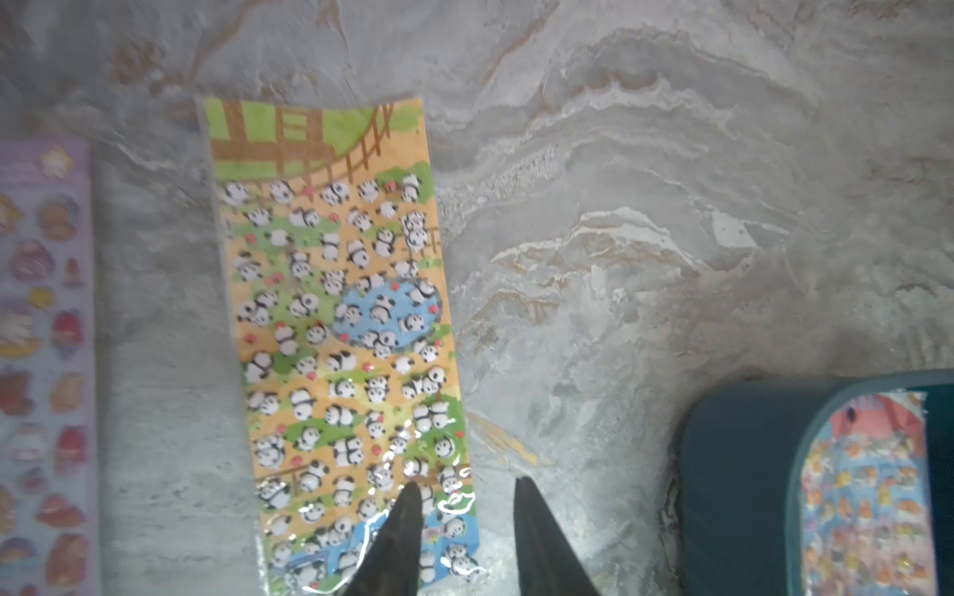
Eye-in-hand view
By how much should the gripper move forward to bring its tips level with the dark teal plastic box at (753,425), in metres? Roughly 0.053 m.
What lateral offset separates the dark teal plastic box at (753,425) from the gripper's fingertips, in metres? For the dark teal plastic box at (753,425): 0.133 m right.
